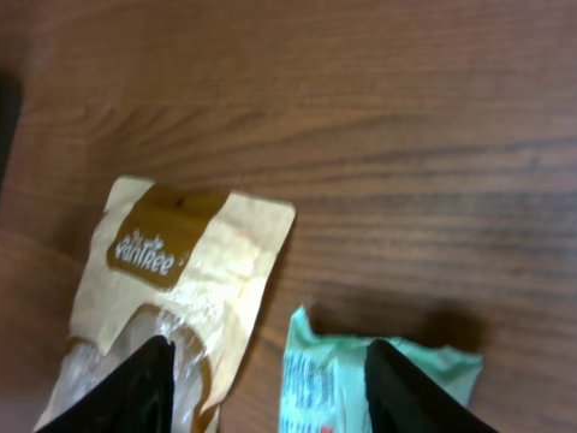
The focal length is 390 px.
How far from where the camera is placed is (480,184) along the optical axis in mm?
168

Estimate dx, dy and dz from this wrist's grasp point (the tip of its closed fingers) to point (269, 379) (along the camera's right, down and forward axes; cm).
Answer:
(-0.8, 5.1, 10.9)

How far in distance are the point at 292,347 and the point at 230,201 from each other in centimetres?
9.2

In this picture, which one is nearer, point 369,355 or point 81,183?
point 369,355

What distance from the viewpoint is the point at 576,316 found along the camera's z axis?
14.5cm

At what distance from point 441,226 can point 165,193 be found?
0.170m

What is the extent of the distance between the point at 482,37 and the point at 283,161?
112mm

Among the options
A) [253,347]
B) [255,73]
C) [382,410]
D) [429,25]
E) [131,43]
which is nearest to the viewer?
[382,410]

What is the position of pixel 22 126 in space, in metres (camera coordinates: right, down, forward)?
(-0.262, -0.088, 0.375)

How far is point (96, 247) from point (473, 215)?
221 mm

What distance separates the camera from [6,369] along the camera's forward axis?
330mm

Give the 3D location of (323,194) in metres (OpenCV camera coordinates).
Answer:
(0.018, -0.012, 0.203)

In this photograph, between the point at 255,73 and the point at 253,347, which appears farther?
the point at 255,73

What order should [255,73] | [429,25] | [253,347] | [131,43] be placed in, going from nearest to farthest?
[429,25] → [253,347] → [255,73] → [131,43]

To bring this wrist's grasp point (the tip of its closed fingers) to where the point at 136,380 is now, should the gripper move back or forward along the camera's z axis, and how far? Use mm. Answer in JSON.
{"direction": "back", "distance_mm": 24}

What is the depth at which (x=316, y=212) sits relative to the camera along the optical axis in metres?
0.204

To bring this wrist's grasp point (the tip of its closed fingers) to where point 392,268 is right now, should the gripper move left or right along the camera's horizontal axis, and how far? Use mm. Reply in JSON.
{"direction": "right", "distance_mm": 50}

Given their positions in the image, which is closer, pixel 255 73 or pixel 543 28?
pixel 543 28

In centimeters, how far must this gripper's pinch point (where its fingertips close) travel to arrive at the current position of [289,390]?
8.6

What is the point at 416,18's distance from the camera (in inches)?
7.56

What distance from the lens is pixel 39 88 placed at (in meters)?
0.370

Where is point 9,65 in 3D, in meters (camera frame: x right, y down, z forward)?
(-0.301, -0.163, 0.410)

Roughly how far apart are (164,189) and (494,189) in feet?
0.637

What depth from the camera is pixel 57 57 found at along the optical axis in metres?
0.361

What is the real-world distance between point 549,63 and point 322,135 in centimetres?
10.3

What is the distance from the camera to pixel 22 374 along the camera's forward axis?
316 mm

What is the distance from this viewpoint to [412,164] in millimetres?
183
